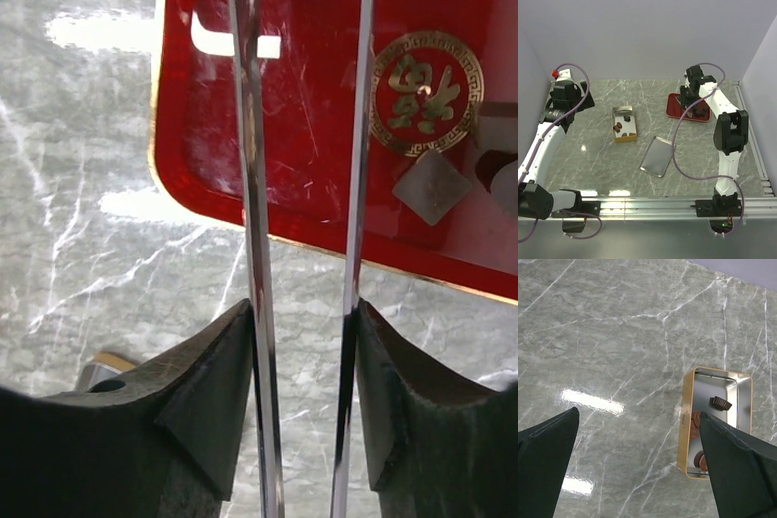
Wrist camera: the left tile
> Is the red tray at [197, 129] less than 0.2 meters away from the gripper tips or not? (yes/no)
Yes
